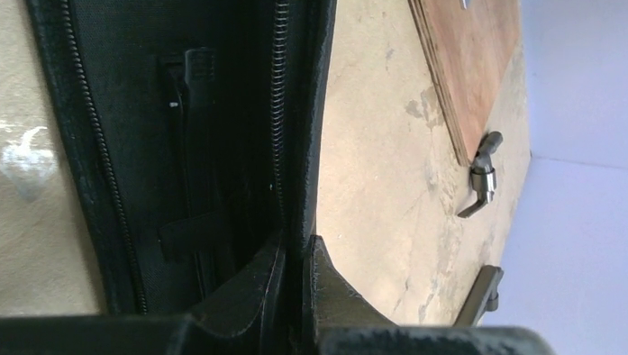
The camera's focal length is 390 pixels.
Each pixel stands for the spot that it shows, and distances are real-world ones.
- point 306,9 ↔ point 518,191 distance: 795 mm
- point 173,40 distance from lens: 142 mm
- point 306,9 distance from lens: 125 mm
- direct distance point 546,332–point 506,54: 514 mm
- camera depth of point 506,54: 488 mm
